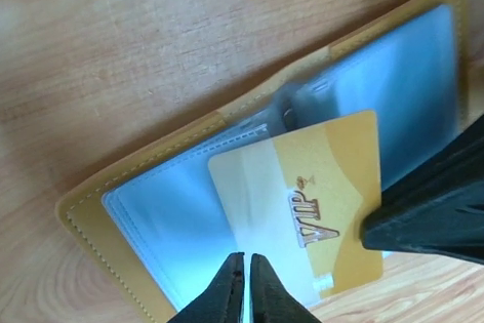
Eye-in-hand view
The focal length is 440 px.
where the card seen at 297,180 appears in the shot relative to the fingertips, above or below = above
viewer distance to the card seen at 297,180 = 15.0 centimeters
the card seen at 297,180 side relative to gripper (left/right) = right
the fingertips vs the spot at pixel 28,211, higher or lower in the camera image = lower
